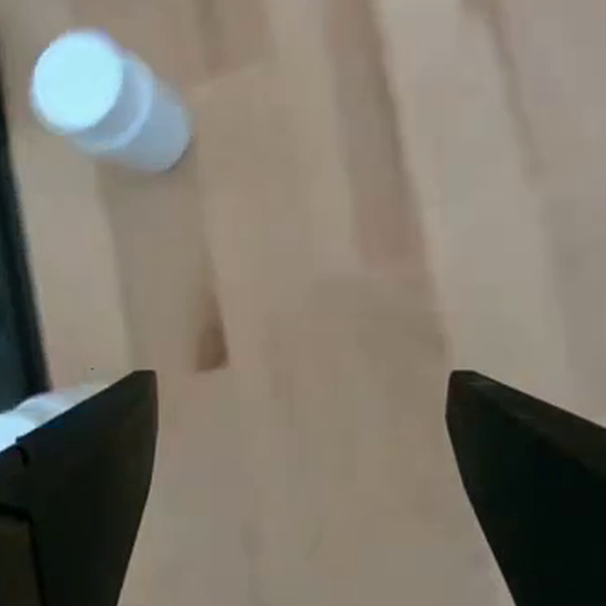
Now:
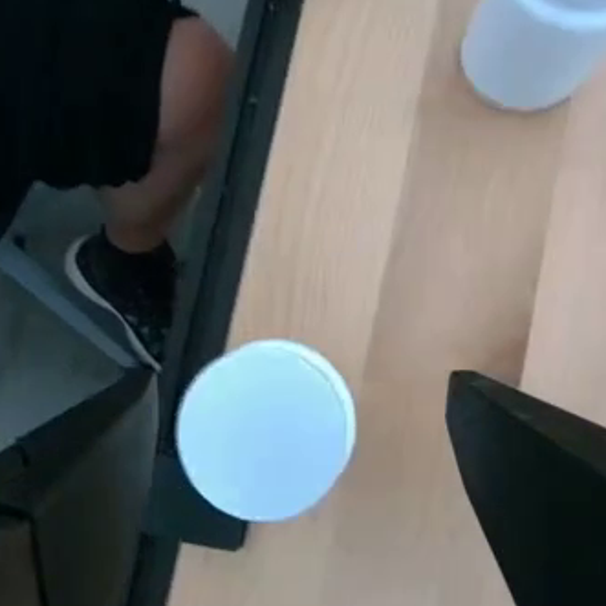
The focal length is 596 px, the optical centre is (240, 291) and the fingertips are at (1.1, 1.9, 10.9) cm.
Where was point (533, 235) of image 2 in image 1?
[199, 246]
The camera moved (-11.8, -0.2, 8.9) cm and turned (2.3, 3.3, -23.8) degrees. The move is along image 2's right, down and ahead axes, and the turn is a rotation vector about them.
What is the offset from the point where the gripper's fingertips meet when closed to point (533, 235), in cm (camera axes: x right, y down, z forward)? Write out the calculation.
Same point in image 1: (199, 246)
Lens distortion: small
Corrected for the turn = (199, 246) rotated by (-2.3, -3.3, 23.8) degrees = (182, 249)
Disparity in x = 182 - 533 = -351 px
Pixels from centre = 182 - 240 = -58 px
Depth = (focal length * move right - pixels from centre * move ahead) / disparity = (596 * (-11.8) - (-58) * 8.9) / (-351) = (-7032.8 - (-516.2)) / (-351) = -6516.6 / (-351) = 18.6 cm
Right of the camera = (x - centre x) * depth / focal length = (533 - 240) * 18.6 / 596 = 9.1 cm
Down from the camera = (y - centre y) * depth / focal length = (235 - 291) * 18.6 / 596 = -1.7 cm
From the fingertips = (right, down, depth) - fingertips = (9.1, -1.7, 18.6) - (1.1, 1.9, 10.9) = (8.0, -3.6, 7.7) cm
Would closing now pinch that exact spot? no
